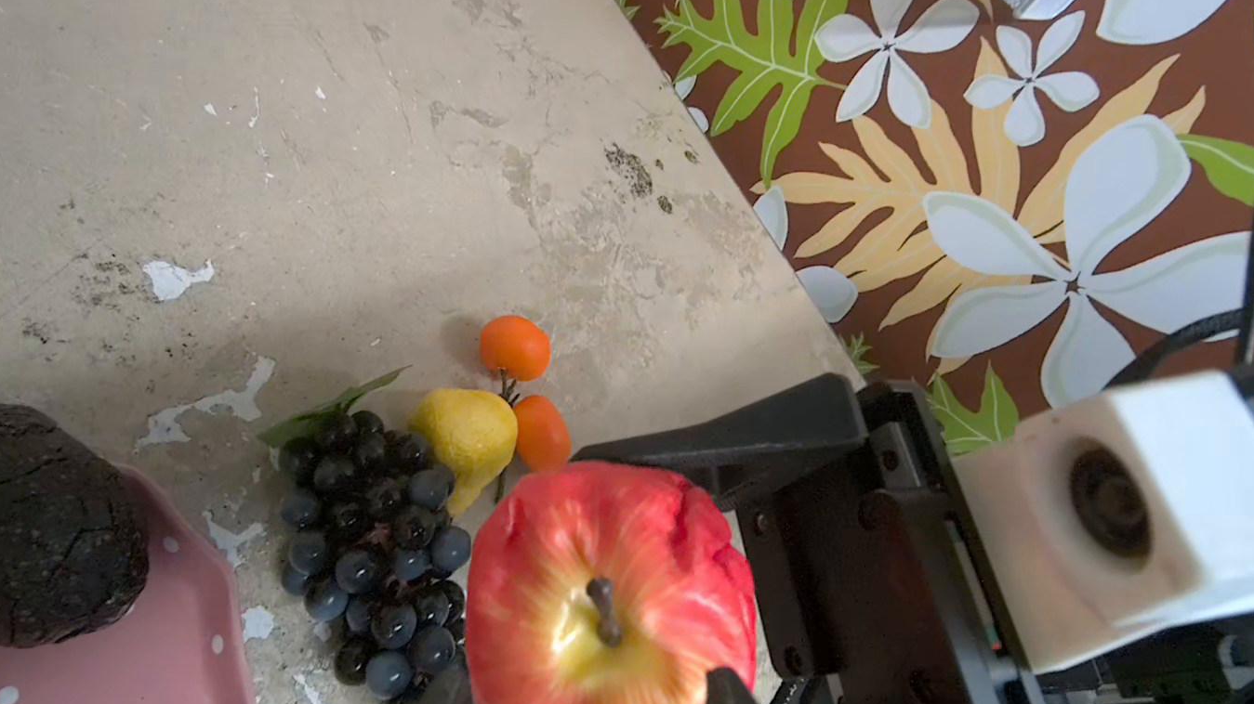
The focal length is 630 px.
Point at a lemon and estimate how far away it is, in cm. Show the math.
Pixel: (463, 419)
Endpoints: (445, 389), (491, 481)
Size in pixels = sqrt((491 - 445)**2 + (481 - 389)**2) = 103 px
Actual size ~ 5.0 cm
Distance from the camera = focal length * actual size / size in pixels = 630 * 5.0 / 103 = 30.6 cm
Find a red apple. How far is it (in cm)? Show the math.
Pixel: (612, 605)
Endpoints: (467, 619), (756, 640)
Size in pixels = sqrt((756 - 467)**2 + (640 - 619)**2) = 290 px
Actual size ~ 5.9 cm
Distance from the camera = focal length * actual size / size in pixels = 630 * 5.9 / 290 = 12.8 cm
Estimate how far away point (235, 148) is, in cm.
36.1
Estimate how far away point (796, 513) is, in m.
0.20
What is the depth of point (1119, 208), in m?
0.54
